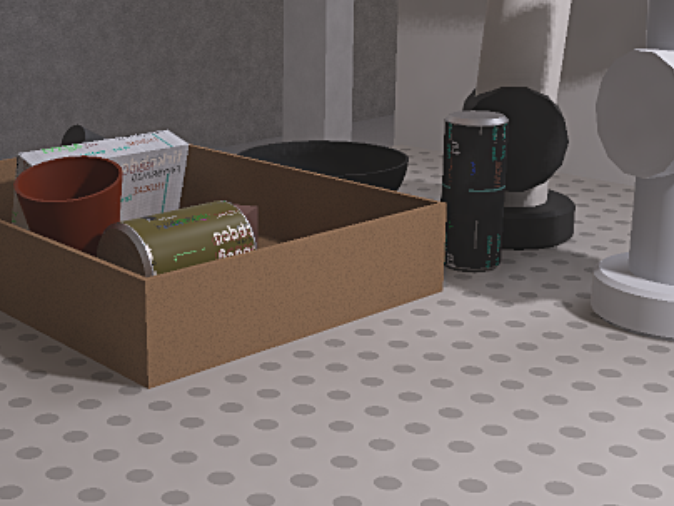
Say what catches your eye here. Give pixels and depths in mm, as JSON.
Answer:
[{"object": "can", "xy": [474, 189], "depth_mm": 943}, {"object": "cup", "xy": [75, 214], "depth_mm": 816}]

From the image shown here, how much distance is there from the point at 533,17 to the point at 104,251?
442mm

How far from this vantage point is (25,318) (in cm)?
81.7

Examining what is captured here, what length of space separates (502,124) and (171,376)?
1.239 feet

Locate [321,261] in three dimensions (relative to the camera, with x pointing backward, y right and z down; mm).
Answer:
(-805, -12, 6)

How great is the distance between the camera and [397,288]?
2.873 feet

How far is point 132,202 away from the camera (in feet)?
3.426

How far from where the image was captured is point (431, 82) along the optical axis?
4.776 feet

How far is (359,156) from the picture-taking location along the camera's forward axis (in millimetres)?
1194

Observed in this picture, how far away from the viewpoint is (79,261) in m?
0.744

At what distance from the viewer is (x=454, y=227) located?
0.959 meters

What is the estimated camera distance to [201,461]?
24.42 inches

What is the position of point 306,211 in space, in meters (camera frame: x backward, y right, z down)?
(-1.009, -0.029, -0.038)
